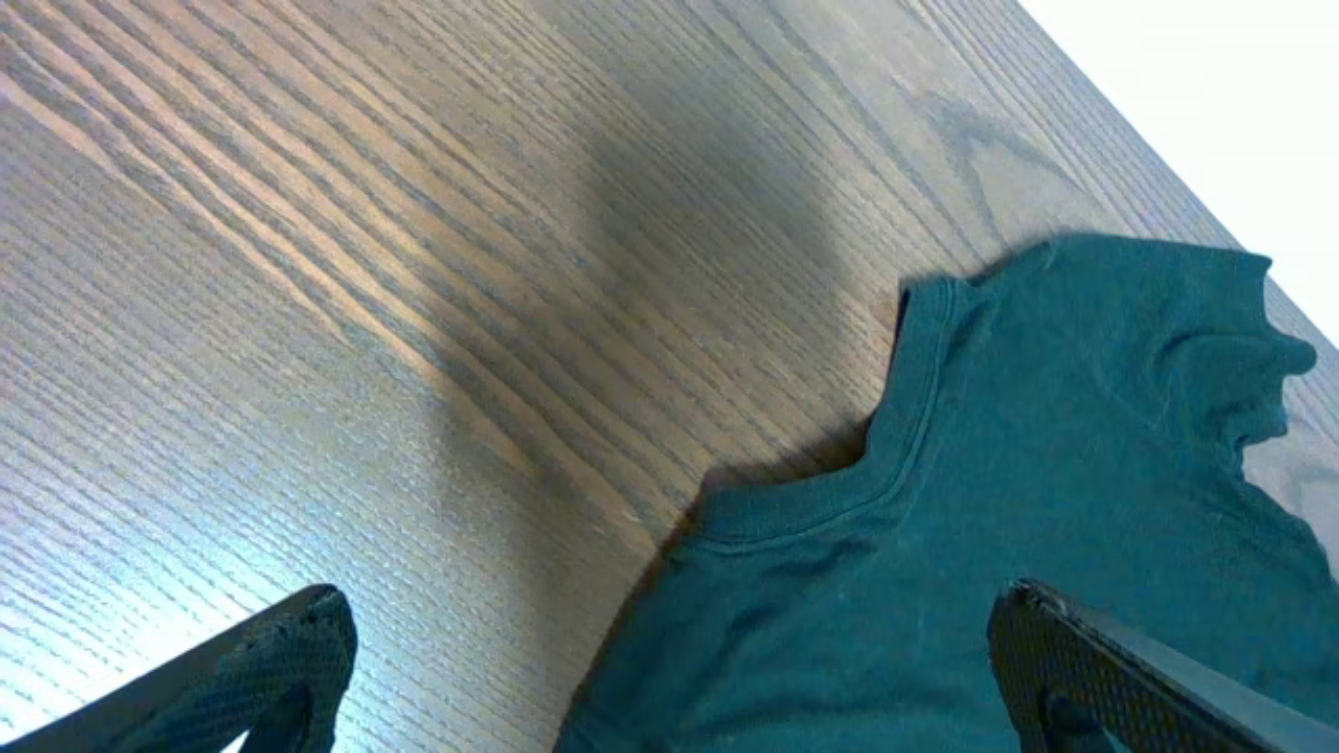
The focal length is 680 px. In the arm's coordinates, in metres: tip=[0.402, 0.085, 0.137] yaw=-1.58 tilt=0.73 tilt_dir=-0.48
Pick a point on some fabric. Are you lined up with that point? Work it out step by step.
Fabric: at (1091, 369)
Going straight down, the gripper lands at: (507, 546)
Gap right in the image ≈ 0.283 m
Gap up in the image ≈ 0.084 m
Image right, in the arm's axes = (cos(yaw), sin(yaw)) = (cos(-1.58), sin(-1.58)) = (-0.009, -1.000)
Image up, in the arm's axes = (-sin(yaw), cos(yaw)) = (1.000, -0.009)
Move = gap right · image right + gap up · image up = 0.283 · (-0.009, -1.000) + 0.084 · (1.000, -0.009) = (0.081, -0.284) m
Target = tip + move = (0.402, 0.085) + (0.081, -0.284) = (0.483, -0.199) m
Length of the move = √(0.081² + (-0.284)²) = 0.295 m
Lined up (within 0.02 m)? 0.295 ≥ 0.02, so no
